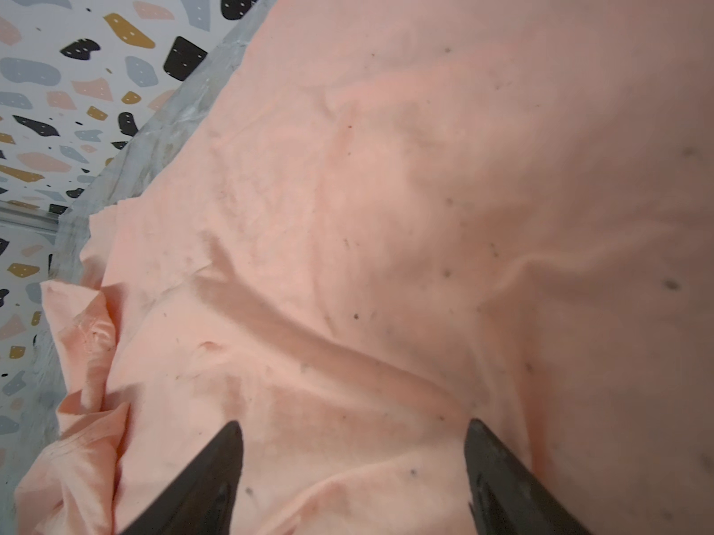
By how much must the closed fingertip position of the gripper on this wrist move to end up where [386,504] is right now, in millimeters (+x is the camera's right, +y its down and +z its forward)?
(13, 37, 23)

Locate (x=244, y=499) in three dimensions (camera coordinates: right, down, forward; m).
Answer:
(-0.061, 0.117, 0.162)

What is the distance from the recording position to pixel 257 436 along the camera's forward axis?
0.539 ft

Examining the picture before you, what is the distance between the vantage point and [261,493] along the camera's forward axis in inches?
6.14

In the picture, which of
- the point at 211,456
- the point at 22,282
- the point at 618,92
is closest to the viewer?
the point at 211,456

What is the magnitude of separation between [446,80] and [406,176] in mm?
43

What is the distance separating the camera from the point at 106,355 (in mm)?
296

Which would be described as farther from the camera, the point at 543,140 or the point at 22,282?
the point at 22,282

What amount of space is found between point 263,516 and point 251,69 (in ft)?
0.933

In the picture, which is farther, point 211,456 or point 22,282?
point 22,282

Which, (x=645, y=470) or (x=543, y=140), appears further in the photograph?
(x=543, y=140)

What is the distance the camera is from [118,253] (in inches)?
13.24

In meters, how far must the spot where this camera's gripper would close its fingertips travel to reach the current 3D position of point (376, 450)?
0.037

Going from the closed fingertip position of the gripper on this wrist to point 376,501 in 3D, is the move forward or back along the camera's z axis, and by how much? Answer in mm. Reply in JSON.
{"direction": "forward", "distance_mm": 25}

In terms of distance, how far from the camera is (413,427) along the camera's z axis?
117mm

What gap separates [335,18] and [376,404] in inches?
8.32

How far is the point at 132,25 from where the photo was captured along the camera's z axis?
293mm

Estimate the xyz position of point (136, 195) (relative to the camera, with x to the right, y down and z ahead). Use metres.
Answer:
(-0.259, -0.079, 0.350)

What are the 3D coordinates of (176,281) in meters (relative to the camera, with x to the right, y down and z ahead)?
(-0.152, 0.011, 0.251)

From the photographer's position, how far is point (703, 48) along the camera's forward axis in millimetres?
87

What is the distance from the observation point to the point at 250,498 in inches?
6.29

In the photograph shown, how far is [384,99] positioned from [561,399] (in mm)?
141

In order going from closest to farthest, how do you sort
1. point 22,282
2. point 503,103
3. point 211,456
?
point 211,456, point 503,103, point 22,282

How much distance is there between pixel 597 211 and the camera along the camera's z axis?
95 mm

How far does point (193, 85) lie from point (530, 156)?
334mm

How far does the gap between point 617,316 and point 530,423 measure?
4.0 centimetres

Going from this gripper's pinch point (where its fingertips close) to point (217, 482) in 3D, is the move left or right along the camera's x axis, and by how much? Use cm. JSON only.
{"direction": "left", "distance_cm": 3.4}
